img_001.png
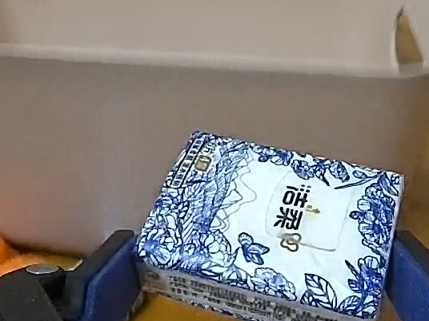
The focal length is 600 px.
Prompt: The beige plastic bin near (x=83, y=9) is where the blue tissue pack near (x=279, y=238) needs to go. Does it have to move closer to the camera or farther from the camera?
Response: farther

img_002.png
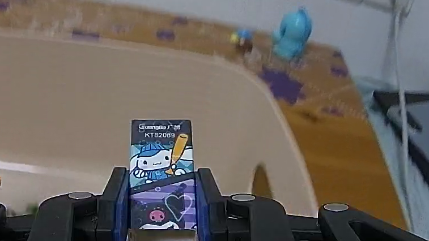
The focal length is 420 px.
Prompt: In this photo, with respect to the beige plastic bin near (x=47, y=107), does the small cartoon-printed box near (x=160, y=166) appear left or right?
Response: right

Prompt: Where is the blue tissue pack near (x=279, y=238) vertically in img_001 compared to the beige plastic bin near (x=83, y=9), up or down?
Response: down

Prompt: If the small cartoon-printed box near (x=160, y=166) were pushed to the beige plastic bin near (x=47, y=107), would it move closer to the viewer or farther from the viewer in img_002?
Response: farther

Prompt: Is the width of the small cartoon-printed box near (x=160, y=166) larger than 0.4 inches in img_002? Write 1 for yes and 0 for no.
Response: 1

